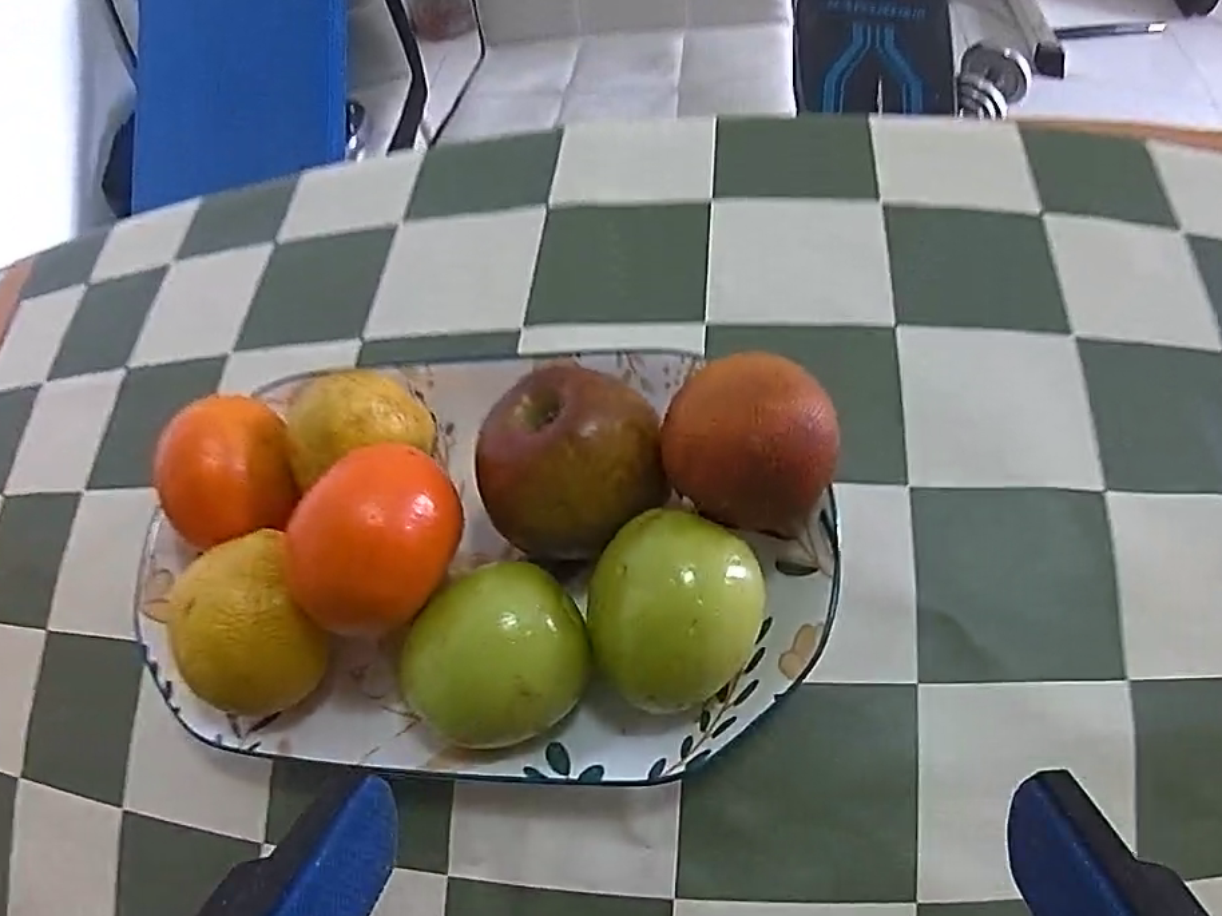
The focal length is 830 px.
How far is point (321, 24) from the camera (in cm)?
70.4
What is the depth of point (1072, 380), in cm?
31.5
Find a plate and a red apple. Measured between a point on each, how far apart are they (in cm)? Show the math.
Plate: pixel (358, 718), depth ≈ 27.2 cm
Red apple: pixel (567, 453), depth ≈ 24.6 cm
Offset in the image plane ≈ 12.0 cm
Depth offset = 27.2 - 24.6 = 2.6 cm
Total distance = √(offset in the image plane² + depth offset²) = √(12.0² + 2.6²) = 12.3 cm
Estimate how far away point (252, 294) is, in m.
0.38
